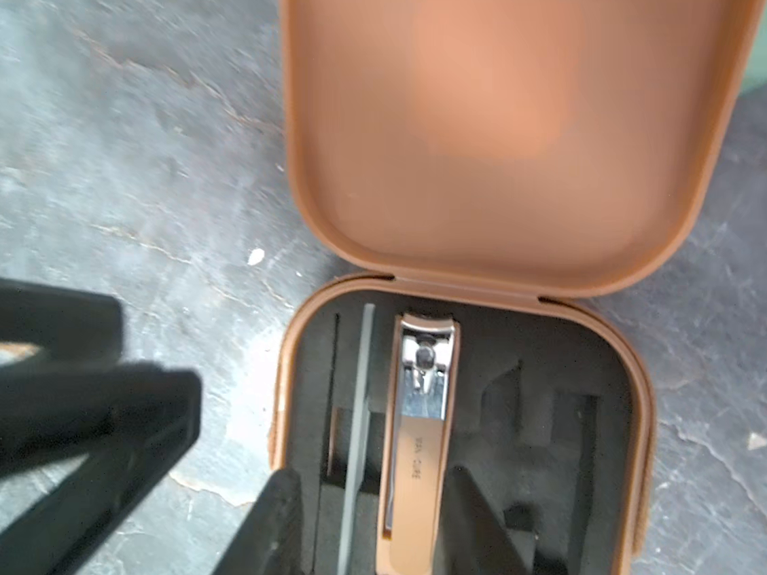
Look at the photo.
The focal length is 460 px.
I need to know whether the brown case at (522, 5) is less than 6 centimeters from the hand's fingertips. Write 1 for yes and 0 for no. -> 0
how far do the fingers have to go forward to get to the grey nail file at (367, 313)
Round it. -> Around 5 centimeters to go.
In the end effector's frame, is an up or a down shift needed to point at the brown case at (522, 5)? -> Move up.
